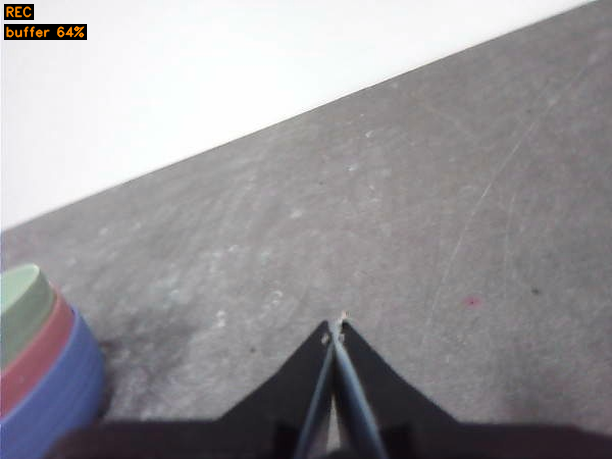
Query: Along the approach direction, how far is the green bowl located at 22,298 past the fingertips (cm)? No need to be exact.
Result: 14
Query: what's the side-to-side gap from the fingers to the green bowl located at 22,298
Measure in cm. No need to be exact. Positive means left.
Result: 19
